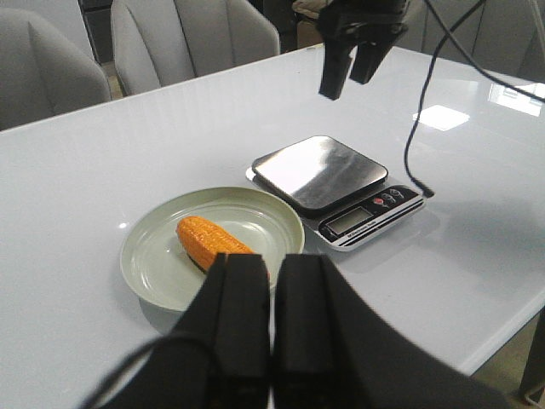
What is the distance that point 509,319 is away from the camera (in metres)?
0.385

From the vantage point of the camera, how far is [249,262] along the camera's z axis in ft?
0.346

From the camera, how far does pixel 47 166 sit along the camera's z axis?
66.2 centimetres

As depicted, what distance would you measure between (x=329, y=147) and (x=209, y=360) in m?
0.528

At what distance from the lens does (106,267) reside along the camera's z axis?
463 millimetres

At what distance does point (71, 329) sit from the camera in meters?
0.399

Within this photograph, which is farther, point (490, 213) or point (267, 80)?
point (267, 80)

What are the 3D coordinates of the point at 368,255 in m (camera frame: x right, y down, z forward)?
(0.105, 0.077, 0.460)

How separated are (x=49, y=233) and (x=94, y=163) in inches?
6.67

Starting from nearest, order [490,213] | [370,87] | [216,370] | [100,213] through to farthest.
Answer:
1. [216,370]
2. [490,213]
3. [100,213]
4. [370,87]

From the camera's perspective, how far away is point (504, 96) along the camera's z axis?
0.784 meters

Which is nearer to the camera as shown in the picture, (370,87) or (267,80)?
(370,87)

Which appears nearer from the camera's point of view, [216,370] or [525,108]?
[216,370]

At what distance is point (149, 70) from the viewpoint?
113.6 centimetres

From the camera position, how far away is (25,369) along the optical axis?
0.368 metres

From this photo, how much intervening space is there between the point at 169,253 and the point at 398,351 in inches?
16.45

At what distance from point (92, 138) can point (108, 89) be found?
33.9 centimetres

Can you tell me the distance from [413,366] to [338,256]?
39.9 centimetres

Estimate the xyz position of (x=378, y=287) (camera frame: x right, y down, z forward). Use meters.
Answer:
(0.106, 0.103, 0.422)

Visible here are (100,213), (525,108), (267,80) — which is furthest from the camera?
(267,80)

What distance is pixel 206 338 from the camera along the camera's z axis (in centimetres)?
7.6

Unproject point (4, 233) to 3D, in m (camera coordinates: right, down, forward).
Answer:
(-0.337, 0.060, 0.529)

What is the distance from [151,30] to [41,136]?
1.711ft
